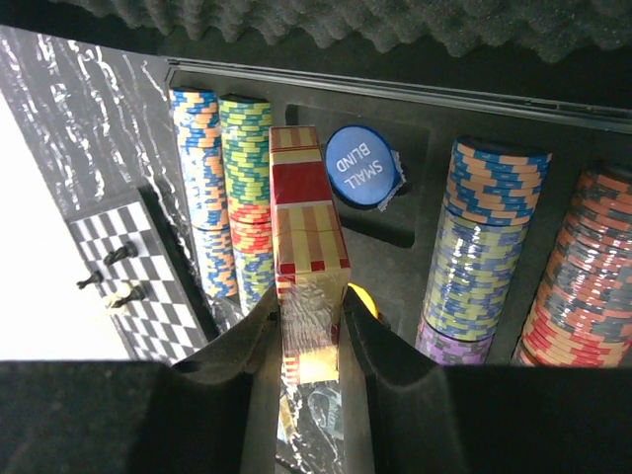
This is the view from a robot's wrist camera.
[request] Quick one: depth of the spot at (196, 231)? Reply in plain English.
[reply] The spot at (196, 231) has a depth from the camera of 31.5 centimetres.
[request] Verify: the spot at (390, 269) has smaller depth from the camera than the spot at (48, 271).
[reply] yes
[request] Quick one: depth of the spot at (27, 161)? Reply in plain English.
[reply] The estimated depth of the spot at (27, 161) from the camera is 73.3 centimetres.
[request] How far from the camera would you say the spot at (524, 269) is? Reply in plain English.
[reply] Looking through the camera, the spot at (524, 269) is about 17.8 centimetres away.
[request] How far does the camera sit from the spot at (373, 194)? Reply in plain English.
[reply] Looking through the camera, the spot at (373, 194) is about 23.2 centimetres away.
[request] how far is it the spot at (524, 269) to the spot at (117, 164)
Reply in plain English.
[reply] distance from the spot at (524, 269) to the spot at (117, 164) is roughly 49.8 centimetres
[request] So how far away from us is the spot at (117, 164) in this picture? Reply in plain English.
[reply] The estimated depth of the spot at (117, 164) from the camera is 50.5 centimetres.
